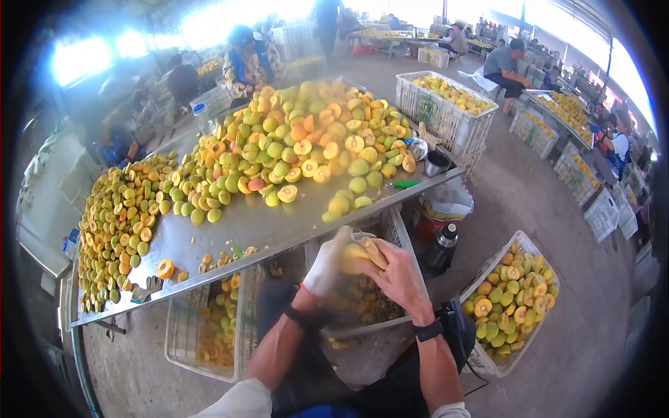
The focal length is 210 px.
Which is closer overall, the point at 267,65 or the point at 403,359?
the point at 403,359

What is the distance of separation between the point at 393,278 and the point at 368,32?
5.962 metres

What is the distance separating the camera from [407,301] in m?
0.316

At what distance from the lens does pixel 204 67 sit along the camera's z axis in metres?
2.747

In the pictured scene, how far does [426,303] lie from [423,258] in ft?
2.028

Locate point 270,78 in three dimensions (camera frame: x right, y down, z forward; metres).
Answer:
(-0.537, -1.008, 1.344)

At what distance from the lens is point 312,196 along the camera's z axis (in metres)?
0.700

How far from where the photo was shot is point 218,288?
0.872m

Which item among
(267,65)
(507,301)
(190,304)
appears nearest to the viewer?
(507,301)

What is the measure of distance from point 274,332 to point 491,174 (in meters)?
1.909

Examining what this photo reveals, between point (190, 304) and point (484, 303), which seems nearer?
point (484, 303)

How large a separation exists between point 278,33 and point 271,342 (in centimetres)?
382.7

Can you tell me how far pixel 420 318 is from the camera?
11.82 inches

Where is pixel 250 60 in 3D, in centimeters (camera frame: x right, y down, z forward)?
(-66.6, -110.2, 118.7)

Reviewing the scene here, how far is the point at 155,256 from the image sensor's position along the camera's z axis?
0.585 m

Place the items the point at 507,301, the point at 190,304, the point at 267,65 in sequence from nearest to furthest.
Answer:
1. the point at 507,301
2. the point at 190,304
3. the point at 267,65

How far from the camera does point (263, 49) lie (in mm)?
1188

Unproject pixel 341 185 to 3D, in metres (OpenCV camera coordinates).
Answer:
(0.003, -0.084, 0.709)

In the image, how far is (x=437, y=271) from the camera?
895 millimetres

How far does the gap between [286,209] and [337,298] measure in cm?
43.1

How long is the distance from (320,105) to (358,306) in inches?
32.47

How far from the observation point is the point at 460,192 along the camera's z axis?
87.0 centimetres
